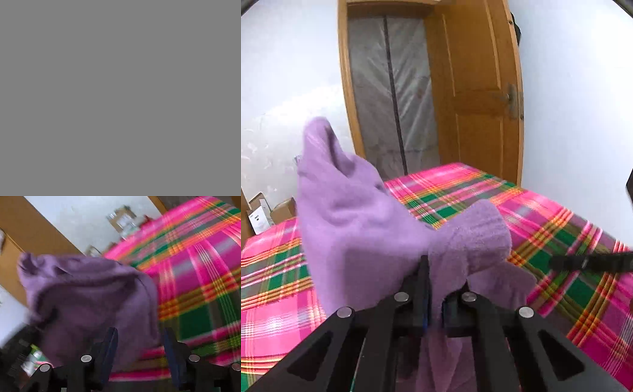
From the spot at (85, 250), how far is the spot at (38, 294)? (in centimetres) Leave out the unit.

151.9

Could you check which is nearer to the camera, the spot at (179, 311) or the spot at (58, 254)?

spot at (179, 311)

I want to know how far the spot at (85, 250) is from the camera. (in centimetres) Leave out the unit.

157.8

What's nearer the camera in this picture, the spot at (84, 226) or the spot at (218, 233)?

spot at (218, 233)

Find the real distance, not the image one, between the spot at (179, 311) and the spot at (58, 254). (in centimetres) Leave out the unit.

140.9

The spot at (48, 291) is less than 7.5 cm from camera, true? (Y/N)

N

